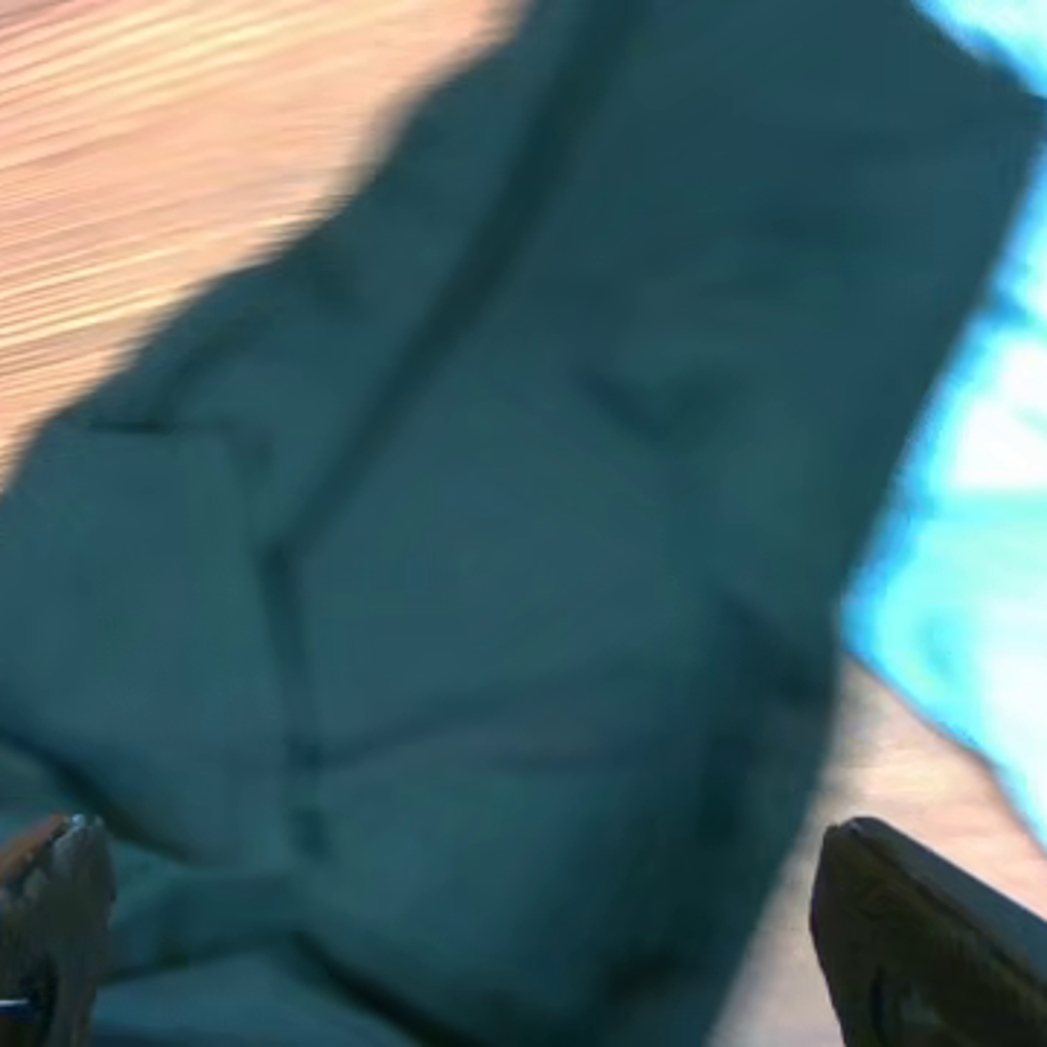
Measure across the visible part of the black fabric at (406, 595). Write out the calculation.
Actual size ≈ 29.9 cm
Opposite edges: (131, 360), (760, 899)
Apparent size = √((760 - 131)² + (899 - 360)²) = 828 px
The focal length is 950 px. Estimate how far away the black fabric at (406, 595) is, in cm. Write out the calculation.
Distance = focal length · actual size / apparent size = 950 · 29.9 / 828 = 34.3 cm
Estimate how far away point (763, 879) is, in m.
0.300
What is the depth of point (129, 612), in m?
0.351
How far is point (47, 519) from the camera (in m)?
0.364
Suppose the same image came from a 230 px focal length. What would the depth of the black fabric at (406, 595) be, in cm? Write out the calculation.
Distance = focal length · actual size / apparent size = 230 · 29.9 / 828 = 8.3 cm
